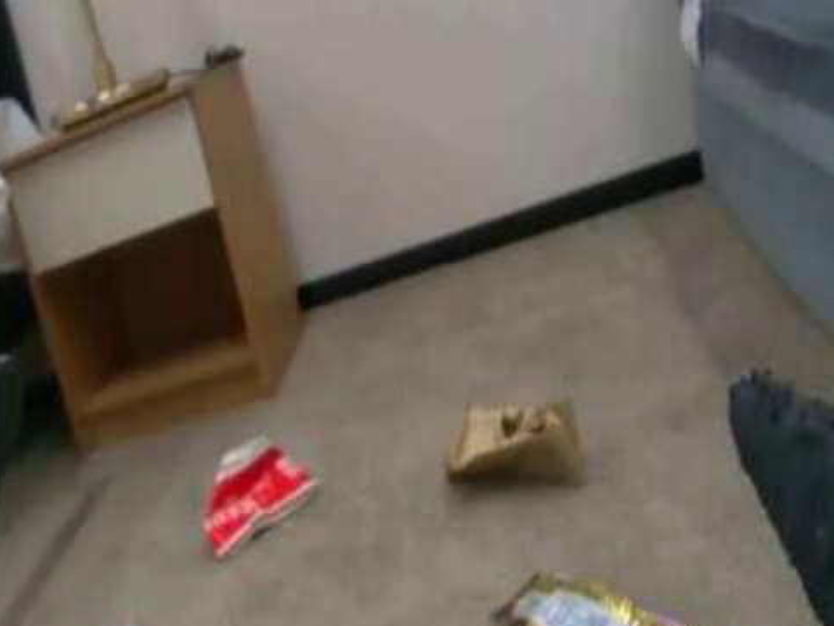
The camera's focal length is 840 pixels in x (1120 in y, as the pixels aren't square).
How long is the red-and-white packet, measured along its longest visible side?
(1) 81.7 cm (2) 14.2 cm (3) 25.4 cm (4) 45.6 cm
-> 2
